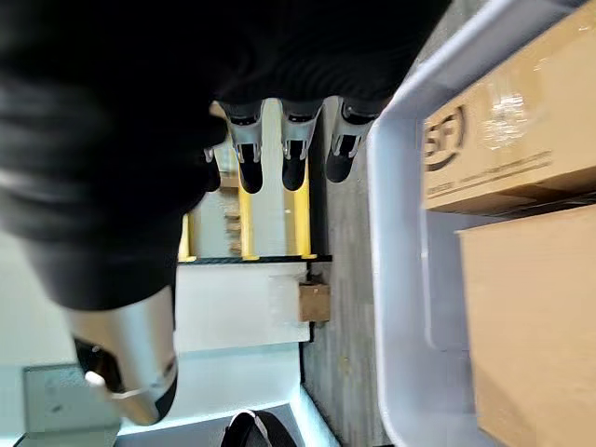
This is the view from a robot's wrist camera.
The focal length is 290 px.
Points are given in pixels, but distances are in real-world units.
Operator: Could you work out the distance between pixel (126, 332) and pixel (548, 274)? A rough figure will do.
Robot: Approximately 37cm
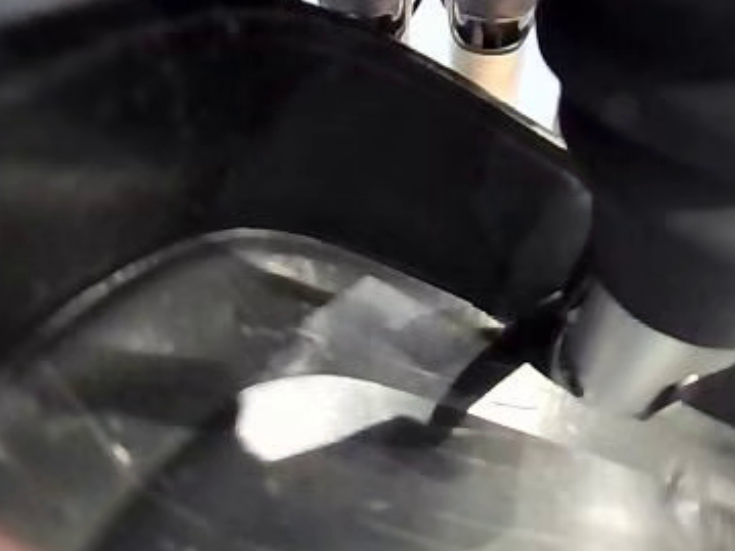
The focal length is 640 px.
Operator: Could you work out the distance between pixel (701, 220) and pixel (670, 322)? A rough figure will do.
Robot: Approximately 2cm
